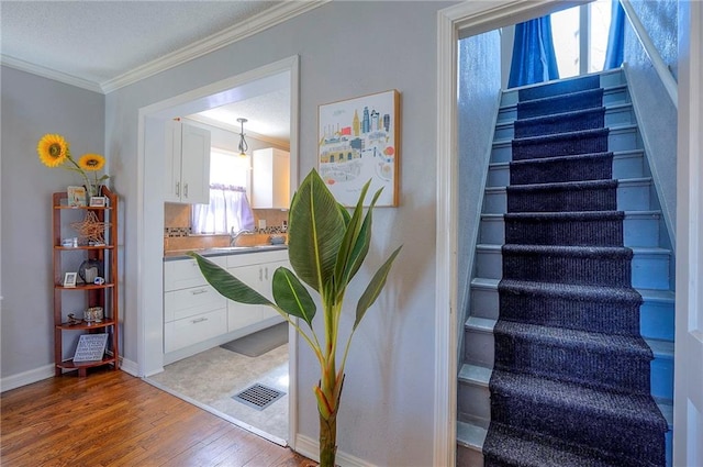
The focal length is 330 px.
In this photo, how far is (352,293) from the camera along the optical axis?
168 cm

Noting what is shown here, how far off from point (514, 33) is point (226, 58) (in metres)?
3.27

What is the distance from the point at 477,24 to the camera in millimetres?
1409

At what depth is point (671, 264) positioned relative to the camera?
163 centimetres

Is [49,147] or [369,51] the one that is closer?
[369,51]

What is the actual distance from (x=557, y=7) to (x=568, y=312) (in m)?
1.42

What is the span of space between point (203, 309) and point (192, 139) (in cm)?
173

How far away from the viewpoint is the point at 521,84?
3.61m

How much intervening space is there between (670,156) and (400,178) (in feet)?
4.46

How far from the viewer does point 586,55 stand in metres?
3.74

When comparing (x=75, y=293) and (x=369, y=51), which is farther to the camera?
(x=75, y=293)

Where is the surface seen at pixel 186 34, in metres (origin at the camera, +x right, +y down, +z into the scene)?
(-1.09, -1.31, 2.17)

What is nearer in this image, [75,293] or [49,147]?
[49,147]

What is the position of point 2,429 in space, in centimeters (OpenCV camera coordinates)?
(-213, 119, 200)

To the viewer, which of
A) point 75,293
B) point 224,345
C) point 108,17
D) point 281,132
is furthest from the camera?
point 281,132

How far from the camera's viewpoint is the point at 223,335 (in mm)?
3512

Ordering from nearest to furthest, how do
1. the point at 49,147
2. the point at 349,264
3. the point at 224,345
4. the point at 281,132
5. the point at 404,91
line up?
the point at 349,264 < the point at 404,91 < the point at 49,147 < the point at 224,345 < the point at 281,132

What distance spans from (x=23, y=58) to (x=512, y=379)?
13.0 ft

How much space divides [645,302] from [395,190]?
4.29ft

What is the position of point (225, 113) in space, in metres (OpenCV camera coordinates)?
(-1.45, -1.38, 3.79)

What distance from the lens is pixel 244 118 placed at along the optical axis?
3947mm

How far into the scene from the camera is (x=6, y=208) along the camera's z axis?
98.3 inches

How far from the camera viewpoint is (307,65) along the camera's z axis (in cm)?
183
